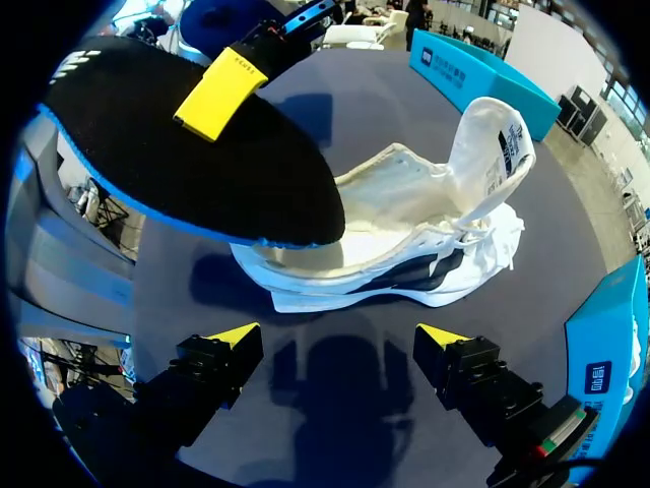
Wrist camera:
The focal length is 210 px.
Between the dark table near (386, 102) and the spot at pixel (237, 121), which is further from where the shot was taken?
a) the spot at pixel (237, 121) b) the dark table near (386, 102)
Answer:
b
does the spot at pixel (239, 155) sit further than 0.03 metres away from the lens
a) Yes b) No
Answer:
a
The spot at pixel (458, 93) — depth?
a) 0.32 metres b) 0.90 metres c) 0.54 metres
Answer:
a
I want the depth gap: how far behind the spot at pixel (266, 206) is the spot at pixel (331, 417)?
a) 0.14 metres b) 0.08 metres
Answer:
b
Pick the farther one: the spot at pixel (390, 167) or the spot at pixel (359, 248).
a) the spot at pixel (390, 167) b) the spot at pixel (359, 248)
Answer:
b
